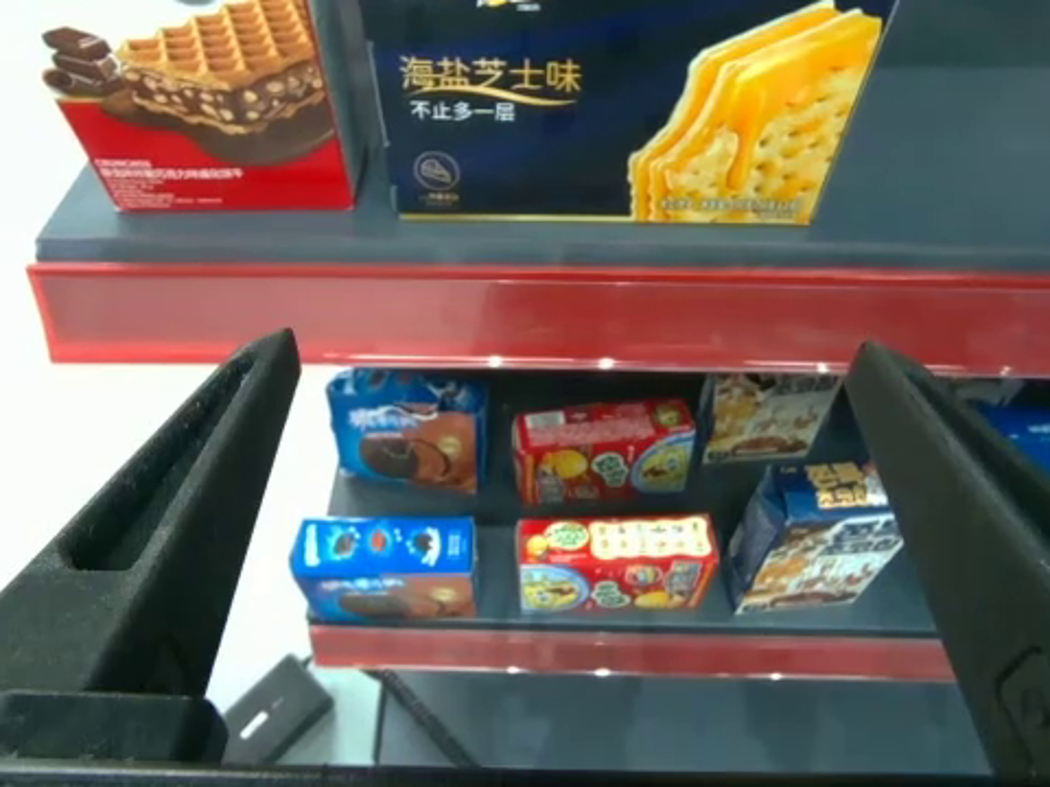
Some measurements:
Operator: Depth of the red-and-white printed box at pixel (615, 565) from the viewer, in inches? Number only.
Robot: 19.4
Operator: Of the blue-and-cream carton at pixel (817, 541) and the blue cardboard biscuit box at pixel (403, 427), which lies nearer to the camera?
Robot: blue-and-cream carton
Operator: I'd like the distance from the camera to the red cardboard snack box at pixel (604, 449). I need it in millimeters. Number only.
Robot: 550
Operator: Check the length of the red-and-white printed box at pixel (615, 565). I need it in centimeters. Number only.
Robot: 13.7
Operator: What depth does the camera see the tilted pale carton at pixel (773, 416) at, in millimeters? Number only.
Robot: 572
